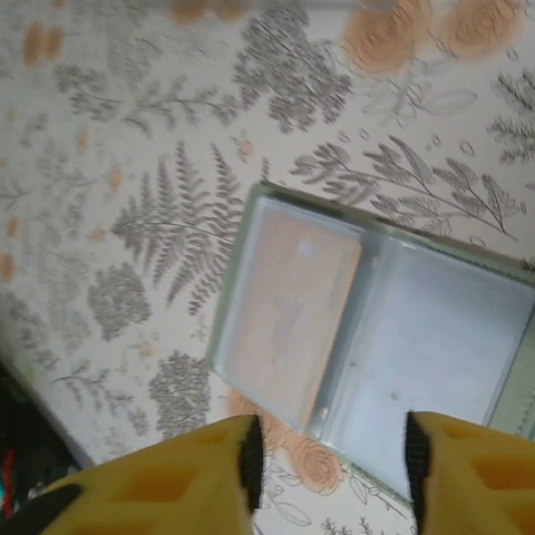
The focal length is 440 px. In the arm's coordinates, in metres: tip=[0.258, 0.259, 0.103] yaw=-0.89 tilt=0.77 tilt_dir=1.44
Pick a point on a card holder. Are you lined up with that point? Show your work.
Card holder: at (357, 322)
Spot straight below the gripper: (459, 377)
Error right in the image ≈ -0.042 m
Error up in the image ≈ 0.020 m
Image right, in the arm's axes = (cos(yaw), sin(yaw)) = (cos(-0.89), sin(-0.89)) = (0.629, -0.777)
Image up, in the arm's axes = (-sin(yaw), cos(yaw)) = (0.777, 0.629)
Move = error right × image right + error up × image up = -0.042 × (0.629, -0.777) + 0.020 × (0.777, 0.629) = (-0.011, 0.045) m
Target = tip + move = (0.258, 0.259) + (-0.011, 0.045) = (0.247, 0.304) m
Distance to move = √((-0.011)² + 0.045²) = 0.046 m
Lined up (within 0.02 m)? 0.046 ≥ 0.02, so no
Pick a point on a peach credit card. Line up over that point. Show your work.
Peach credit card: at (302, 262)
Spot straight below the gripper: (459, 377)
Error right in the image ≈ -0.064 m
Error up in the image ≈ 0.047 m
Image right, in the arm's axes = (cos(yaw), sin(yaw)) = (cos(-0.89), sin(-0.89)) = (0.629, -0.777)
Image up, in the arm's axes = (-sin(yaw), cos(yaw)) = (0.777, 0.629)
Move = error right × image right + error up × image up = -0.064 × (0.629, -0.777) + 0.047 × (0.777, 0.629) = (-0.004, 0.079) m
Target = tip + move = (0.258, 0.259) + (-0.004, 0.079) = (0.254, 0.338) m
Distance to move = √((-0.004)² + 0.079²) = 0.079 m
Already lined up (within 0.02 m)? 0.079 ≥ 0.02, so no
